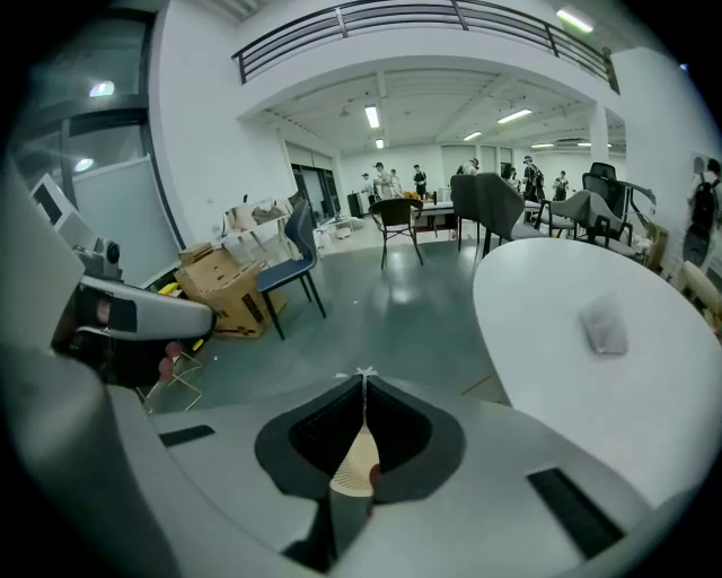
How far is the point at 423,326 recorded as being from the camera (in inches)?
41.25

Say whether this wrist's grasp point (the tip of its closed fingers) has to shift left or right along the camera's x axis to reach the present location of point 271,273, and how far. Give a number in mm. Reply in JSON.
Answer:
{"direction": "left", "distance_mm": 671}

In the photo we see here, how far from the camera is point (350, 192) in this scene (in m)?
5.846

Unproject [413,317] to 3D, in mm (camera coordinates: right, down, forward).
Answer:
(330, 184, 1132)

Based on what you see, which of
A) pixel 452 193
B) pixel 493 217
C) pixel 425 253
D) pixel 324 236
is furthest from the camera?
pixel 324 236

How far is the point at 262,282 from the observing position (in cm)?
104.1

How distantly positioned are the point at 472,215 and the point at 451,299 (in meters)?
0.901

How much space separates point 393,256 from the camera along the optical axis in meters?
2.082

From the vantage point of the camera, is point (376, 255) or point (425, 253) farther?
point (376, 255)

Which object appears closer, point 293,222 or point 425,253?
point 293,222

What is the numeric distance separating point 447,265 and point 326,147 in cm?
585.3

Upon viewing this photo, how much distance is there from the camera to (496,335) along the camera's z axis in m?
0.125

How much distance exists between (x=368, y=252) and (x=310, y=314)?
134.4cm

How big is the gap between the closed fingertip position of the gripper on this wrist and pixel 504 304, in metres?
0.165

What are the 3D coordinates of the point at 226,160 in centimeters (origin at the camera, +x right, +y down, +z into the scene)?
(-181.8, -170.2, 153.4)

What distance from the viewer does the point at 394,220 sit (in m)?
1.550

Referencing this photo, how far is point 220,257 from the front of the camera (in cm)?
130.0

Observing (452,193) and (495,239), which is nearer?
(452,193)

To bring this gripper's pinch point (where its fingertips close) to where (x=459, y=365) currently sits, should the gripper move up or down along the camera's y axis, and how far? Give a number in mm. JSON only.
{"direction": "down", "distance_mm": 328}

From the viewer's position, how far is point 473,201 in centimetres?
129.8

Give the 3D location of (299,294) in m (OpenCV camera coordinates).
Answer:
(-0.697, 0.035, 1.746)

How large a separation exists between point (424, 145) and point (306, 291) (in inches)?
257.87

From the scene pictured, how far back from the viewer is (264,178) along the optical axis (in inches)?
90.59

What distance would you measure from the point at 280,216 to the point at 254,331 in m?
1.209

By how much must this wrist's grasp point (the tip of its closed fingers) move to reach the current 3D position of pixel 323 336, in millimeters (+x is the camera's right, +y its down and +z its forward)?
(-285, 269, 1041)

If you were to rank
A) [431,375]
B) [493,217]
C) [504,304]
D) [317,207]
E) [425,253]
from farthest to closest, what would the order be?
[317,207]
[425,253]
[493,217]
[431,375]
[504,304]

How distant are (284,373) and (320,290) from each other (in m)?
0.936
